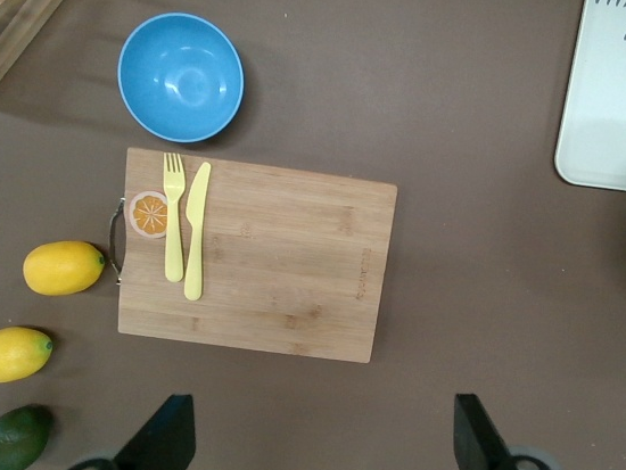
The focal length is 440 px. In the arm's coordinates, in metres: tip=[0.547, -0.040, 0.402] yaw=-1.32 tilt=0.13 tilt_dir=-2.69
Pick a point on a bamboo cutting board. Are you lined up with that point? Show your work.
Bamboo cutting board: at (297, 240)
Spot straight below the gripper: (336, 221)
Gap right in the image: about -0.049 m
Gap up in the image: about -0.023 m
Image right, in the arm's axes = (cos(yaw), sin(yaw)) = (cos(-1.32), sin(-1.32)) = (0.248, -0.969)
Image up, in the arm's axes = (-sin(yaw), cos(yaw)) = (0.969, 0.248)
Move = gap right * image right + gap up * image up = -0.049 * (0.248, -0.969) + (-0.023) * (0.969, 0.248) = (-0.034, 0.042) m
Goal = tip + move = (0.547, -0.040) + (-0.034, 0.042) = (0.513, 0.002) m
Length of the move = sqrt((-0.034)^2 + 0.042^2) = 0.054 m
Lined up (within 0.02 m)? 0.054 >= 0.02, so no
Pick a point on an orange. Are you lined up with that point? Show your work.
Orange: at (148, 208)
Spot straight below the gripper: (336, 221)
Gap right in the image: about -0.228 m
Gap up in the image: about 0.022 m
Image right, in the arm's axes = (cos(yaw), sin(yaw)) = (cos(-1.32), sin(-1.32)) = (0.248, -0.969)
Image up, in the arm's axes = (-sin(yaw), cos(yaw)) = (0.969, 0.248)
Move = gap right * image right + gap up * image up = -0.228 * (0.248, -0.969) + 0.022 * (0.969, 0.248) = (-0.035, 0.226) m
Goal = tip + move = (0.547, -0.040) + (-0.035, 0.226) = (0.512, 0.186) m
Length of the move = sqrt((-0.035)^2 + 0.226^2) = 0.229 m
Lined up (within 0.02 m)? 0.229 >= 0.02, so no
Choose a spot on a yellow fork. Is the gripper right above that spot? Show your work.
Yellow fork: at (173, 175)
Spot straight below the gripper: (336, 221)
Gap right in the image: about -0.194 m
Gap up in the image: about 0.061 m
Image right, in the arm's axes = (cos(yaw), sin(yaw)) = (cos(-1.32), sin(-1.32)) = (0.248, -0.969)
Image up, in the arm's axes = (-sin(yaw), cos(yaw)) = (0.969, 0.248)
Move = gap right * image right + gap up * image up = -0.194 * (0.248, -0.969) + 0.061 * (0.969, 0.248) = (0.011, 0.203) m
Goal = tip + move = (0.547, -0.040) + (0.011, 0.203) = (0.558, 0.163) m
Length of the move = sqrt(0.011^2 + 0.203^2) = 0.203 m
Lined up (within 0.02 m)? 0.203 >= 0.02, so no
